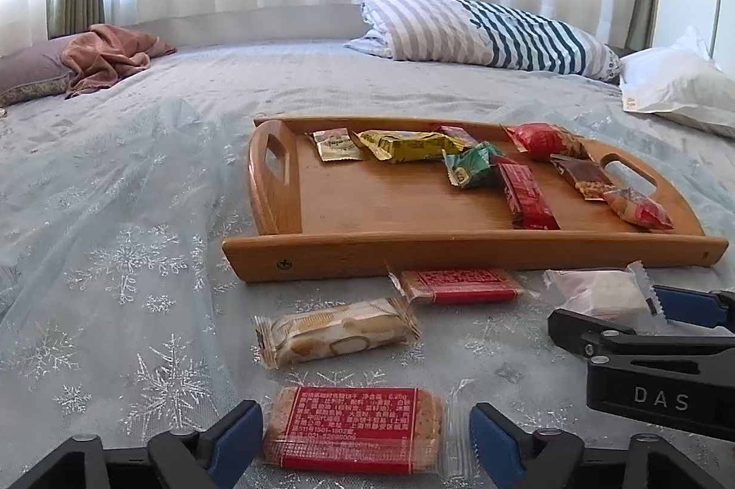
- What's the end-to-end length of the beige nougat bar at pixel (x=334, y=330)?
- 3 in
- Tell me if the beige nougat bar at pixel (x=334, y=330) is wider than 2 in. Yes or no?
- No
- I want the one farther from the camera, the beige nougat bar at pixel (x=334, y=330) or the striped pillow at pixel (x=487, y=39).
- The striped pillow
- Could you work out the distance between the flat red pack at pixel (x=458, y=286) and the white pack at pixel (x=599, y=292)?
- 3 in
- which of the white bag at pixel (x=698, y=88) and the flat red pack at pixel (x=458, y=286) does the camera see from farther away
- The white bag
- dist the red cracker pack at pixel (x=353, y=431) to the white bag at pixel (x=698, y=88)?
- 47 in
